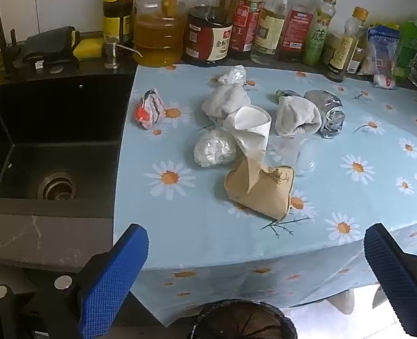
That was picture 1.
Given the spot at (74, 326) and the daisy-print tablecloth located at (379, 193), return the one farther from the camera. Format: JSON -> {"estimate": "daisy-print tablecloth located at (379, 193)"}
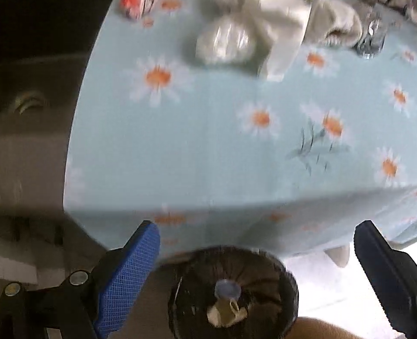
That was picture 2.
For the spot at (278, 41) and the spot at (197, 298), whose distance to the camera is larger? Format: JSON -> {"estimate": "spot at (197, 298)"}
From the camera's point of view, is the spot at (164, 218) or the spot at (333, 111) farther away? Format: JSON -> {"estimate": "spot at (333, 111)"}
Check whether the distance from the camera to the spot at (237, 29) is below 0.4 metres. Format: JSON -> {"estimate": true}
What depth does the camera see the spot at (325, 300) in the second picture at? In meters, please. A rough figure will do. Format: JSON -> {"estimate_m": 0.97}
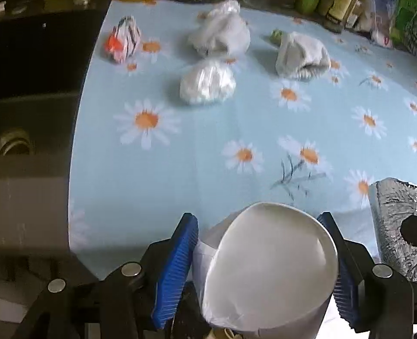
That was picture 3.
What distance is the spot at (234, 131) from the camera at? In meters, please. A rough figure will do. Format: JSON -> {"estimate_m": 0.27}
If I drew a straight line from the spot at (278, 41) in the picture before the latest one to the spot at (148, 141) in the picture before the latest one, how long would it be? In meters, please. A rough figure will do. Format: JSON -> {"estimate_m": 0.14}
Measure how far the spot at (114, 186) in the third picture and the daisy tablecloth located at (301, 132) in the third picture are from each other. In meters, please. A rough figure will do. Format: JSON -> {"estimate_m": 0.21}
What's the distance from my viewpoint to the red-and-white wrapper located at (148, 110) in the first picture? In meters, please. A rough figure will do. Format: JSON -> {"estimate_m": 0.40}
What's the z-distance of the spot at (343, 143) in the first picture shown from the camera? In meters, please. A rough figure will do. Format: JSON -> {"estimate_m": 0.44}
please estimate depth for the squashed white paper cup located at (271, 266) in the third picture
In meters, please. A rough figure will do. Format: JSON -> {"estimate_m": 0.09}
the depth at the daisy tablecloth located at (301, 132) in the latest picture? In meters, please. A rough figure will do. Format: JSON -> {"estimate_m": 0.29}
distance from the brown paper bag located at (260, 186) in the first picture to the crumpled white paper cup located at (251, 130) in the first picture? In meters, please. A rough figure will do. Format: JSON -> {"estimate_m": 0.07}
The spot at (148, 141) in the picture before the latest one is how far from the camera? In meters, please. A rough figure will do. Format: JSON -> {"estimate_m": 0.21}
